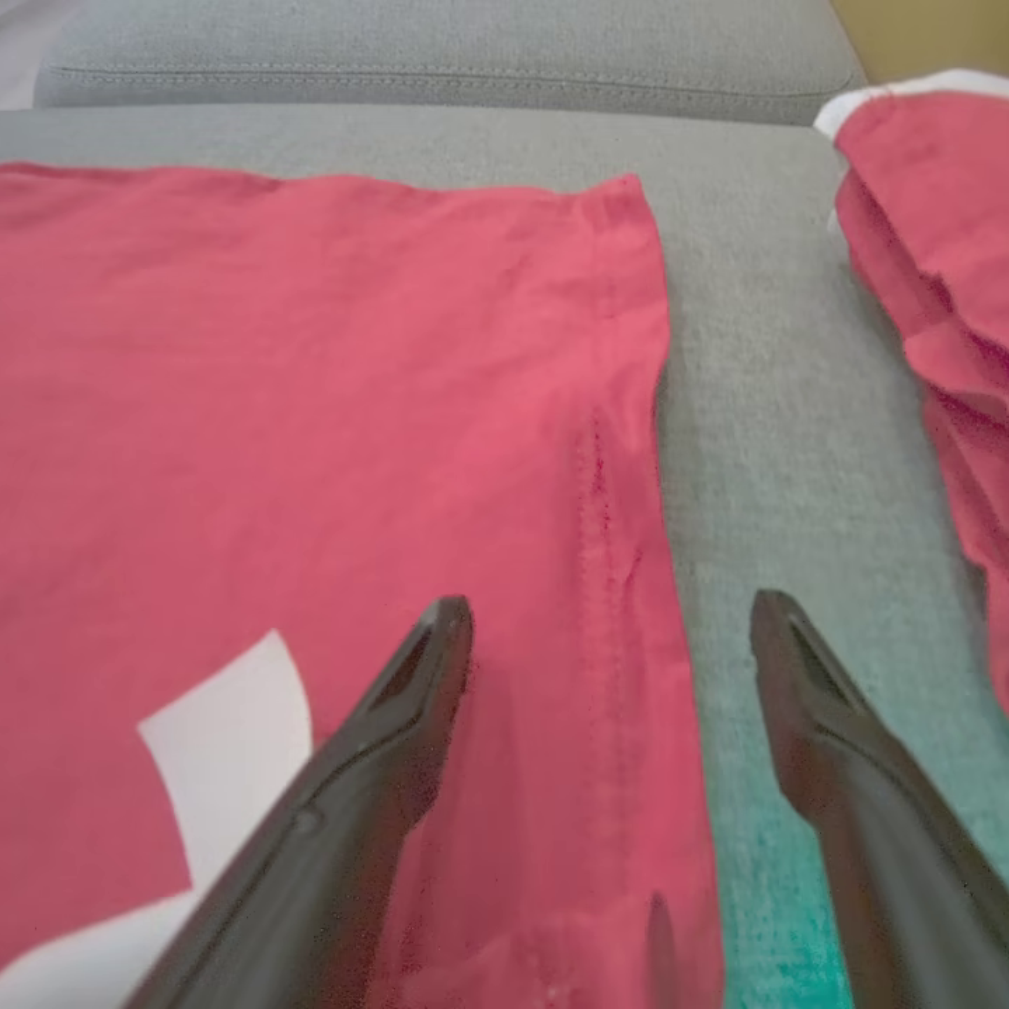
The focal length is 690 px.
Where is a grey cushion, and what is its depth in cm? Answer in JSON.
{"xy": [659, 58], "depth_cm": 39.6}
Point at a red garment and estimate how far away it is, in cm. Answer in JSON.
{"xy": [142, 418], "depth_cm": 13.4}
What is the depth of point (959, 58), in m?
0.416
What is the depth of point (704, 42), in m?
0.402
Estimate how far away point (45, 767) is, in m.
0.096
